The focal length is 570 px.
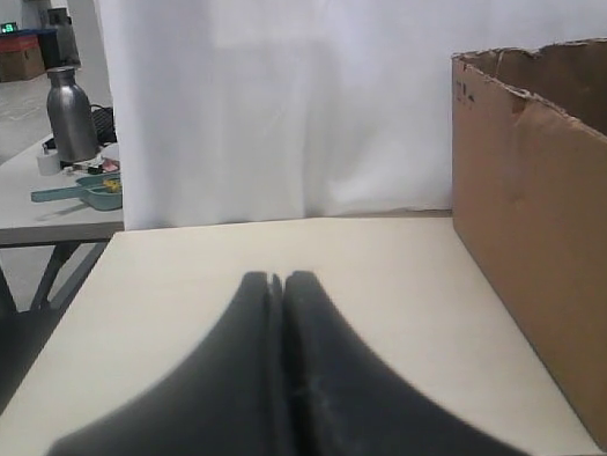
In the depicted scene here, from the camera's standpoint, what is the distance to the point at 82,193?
36.85 inches

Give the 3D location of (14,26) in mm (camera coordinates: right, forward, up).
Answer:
(-2590, 4961, 1807)

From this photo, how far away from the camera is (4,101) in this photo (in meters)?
4.574

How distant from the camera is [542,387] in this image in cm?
41.7

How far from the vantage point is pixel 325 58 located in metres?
0.618

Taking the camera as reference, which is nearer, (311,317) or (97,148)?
(311,317)

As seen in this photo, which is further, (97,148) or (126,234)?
(97,148)

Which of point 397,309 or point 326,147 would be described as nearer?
point 397,309

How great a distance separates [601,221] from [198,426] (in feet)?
1.046

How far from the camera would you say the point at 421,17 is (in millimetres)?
597

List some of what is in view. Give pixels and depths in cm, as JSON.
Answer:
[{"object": "metal bottle", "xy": [71, 114], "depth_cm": 104.2}]

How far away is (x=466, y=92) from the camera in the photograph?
0.525 m

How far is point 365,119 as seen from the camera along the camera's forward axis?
654 mm

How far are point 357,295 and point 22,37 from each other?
5395 mm

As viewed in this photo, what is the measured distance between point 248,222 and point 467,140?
0.953 ft

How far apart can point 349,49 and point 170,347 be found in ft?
1.183

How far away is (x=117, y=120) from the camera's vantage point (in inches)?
25.63

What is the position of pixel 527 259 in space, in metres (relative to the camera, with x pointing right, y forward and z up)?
(0.170, 0.442, -0.023)
